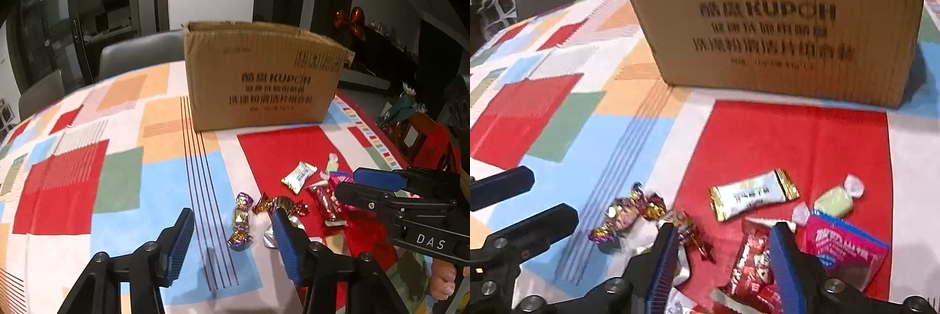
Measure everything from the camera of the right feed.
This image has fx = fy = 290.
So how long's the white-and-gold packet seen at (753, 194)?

About 5.9 cm, I think.

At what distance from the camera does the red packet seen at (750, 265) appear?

15.6 cm, roughly.

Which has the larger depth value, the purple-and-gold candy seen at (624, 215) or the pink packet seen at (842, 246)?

The more distant is the purple-and-gold candy.

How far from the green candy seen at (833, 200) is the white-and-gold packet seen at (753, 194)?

Best guess: 5.4 cm.

